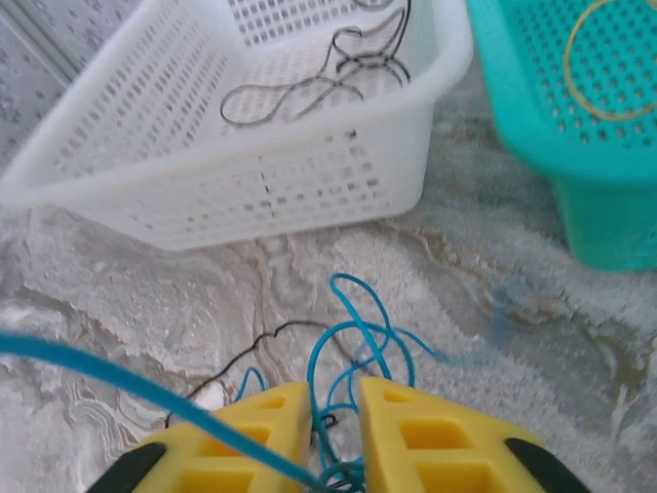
Prompt: To hold on to the teal latticed plastic basket seen at (598, 163) for as long as possible while panning, which way should the camera go, left or right?
A: right
B: left
Response: A

Prompt: Would it be wrong to say the part of the white basket seen at (136, 151) is in the right half of the picture?
A: yes
B: no
Response: A

